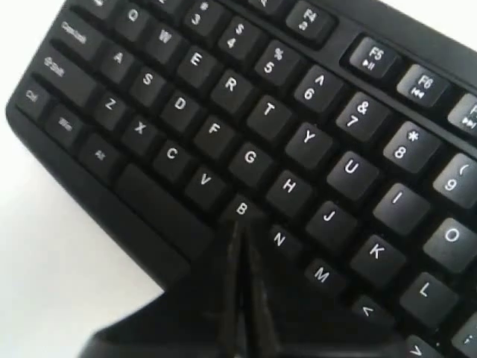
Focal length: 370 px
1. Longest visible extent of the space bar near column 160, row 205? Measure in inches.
That's around 1.9 inches.
